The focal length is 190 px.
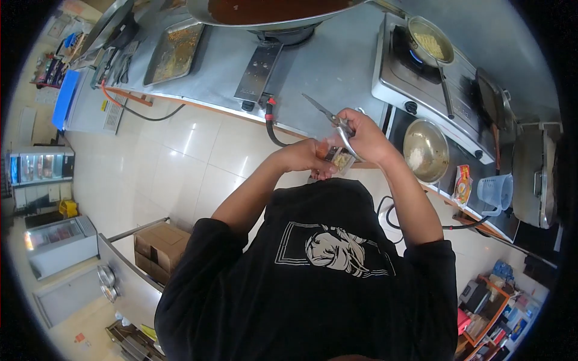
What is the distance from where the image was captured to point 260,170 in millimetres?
386

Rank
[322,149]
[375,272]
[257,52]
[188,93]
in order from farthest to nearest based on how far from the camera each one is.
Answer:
[188,93], [257,52], [322,149], [375,272]

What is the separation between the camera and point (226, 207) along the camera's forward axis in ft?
1.205

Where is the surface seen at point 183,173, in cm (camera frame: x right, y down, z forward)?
(-91.4, -5.2, 149.9)

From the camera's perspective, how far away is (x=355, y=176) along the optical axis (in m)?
1.317

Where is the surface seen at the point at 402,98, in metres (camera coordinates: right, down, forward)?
(0.377, -0.260, 0.468)

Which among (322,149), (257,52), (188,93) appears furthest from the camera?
(188,93)

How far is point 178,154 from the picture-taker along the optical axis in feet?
4.892

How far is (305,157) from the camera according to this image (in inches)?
15.38

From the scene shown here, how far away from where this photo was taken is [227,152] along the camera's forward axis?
143.8 cm

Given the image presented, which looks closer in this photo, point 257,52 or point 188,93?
point 257,52

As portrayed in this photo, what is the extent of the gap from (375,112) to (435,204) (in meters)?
0.579

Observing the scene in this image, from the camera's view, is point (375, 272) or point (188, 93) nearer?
point (375, 272)

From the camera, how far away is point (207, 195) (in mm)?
1494

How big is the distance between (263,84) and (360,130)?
0.345 metres

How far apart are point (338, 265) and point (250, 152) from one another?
129.9cm

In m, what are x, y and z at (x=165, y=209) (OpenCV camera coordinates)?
(-1.171, 0.302, 1.542)

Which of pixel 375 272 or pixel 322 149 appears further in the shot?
pixel 322 149

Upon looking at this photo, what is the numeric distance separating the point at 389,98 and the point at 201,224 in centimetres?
63.8

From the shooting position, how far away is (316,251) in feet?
0.731

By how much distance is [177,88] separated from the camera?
1.978ft

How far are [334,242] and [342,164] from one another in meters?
0.200

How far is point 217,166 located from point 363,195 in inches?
48.87
